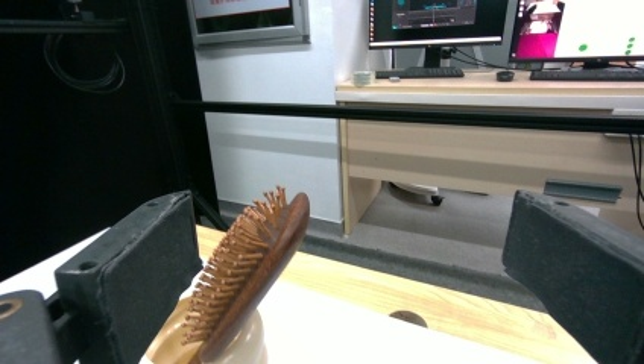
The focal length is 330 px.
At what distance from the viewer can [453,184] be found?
4.454 ft

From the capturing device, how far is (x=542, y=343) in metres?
0.363

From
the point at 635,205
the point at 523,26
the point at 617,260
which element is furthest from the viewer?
the point at 523,26

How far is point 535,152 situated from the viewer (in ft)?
3.826

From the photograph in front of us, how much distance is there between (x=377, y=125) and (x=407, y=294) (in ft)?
3.372

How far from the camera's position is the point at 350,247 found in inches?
61.01

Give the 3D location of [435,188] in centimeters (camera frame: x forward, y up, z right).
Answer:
(186.3, -4.1, 64.4)

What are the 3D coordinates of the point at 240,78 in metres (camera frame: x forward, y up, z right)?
(1.532, 0.482, -0.374)

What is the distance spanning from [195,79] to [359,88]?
676 millimetres

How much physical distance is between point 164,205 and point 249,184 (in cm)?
171.4

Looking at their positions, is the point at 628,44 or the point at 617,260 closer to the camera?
the point at 617,260

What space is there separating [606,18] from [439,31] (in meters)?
0.575

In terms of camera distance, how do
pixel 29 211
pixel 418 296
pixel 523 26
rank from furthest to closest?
pixel 523 26
pixel 29 211
pixel 418 296

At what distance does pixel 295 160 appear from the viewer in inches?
62.42

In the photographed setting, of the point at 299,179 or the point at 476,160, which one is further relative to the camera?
the point at 299,179

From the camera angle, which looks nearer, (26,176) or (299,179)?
(26,176)

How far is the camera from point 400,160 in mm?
1411

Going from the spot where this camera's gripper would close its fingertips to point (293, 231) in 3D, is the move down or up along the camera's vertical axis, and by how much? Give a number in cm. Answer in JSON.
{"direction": "down", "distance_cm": 2.2}

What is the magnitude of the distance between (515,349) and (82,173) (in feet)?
4.959

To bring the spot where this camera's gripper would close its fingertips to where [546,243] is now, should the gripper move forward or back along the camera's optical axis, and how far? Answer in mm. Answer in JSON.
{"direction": "back", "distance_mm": 34}

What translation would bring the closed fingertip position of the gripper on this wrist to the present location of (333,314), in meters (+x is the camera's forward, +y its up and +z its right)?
(0.281, -0.153, 0.006)

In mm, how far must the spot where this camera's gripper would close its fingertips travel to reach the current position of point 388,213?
1745

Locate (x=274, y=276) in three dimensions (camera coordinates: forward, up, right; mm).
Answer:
(191, -55, -27)

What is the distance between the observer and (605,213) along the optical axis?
114.4 cm

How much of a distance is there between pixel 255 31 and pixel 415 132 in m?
0.790

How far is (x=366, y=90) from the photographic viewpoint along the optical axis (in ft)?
4.249

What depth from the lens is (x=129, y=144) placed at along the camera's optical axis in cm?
143.4
